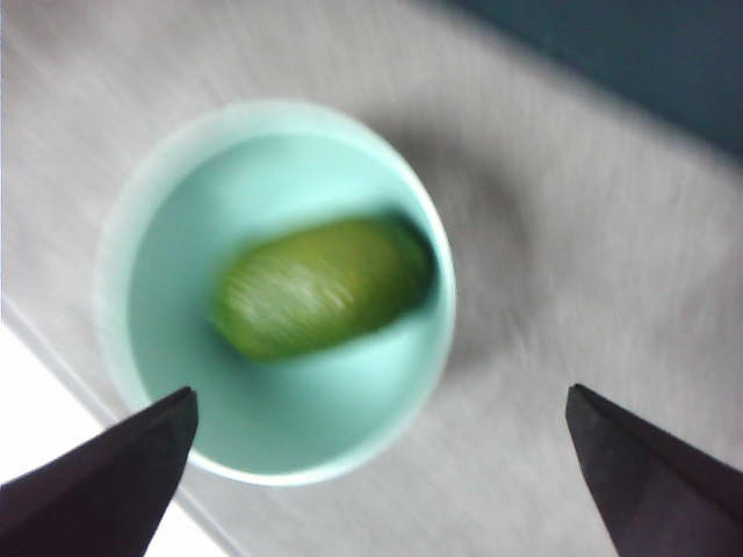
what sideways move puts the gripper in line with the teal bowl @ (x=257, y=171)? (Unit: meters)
Estimate: 0.045 meters to the left.
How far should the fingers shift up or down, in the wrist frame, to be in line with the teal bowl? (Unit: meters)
0.040 meters up relative to the gripper axis.
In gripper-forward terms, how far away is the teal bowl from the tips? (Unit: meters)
Something like 0.085 meters.
